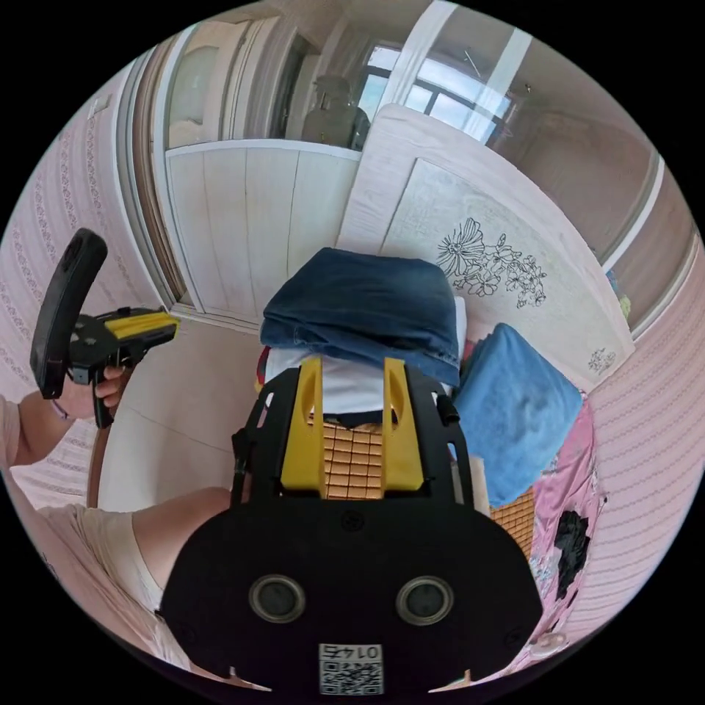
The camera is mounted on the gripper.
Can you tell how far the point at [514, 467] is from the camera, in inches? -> roughly 10.8 in
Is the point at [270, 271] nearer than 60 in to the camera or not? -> yes
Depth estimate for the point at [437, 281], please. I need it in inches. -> roughly 14.8 in
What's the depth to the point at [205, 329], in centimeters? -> roughly 113.6 cm
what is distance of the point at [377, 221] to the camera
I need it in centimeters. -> roughly 46.1 cm
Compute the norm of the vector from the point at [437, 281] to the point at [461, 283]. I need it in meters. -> roughly 0.248 m
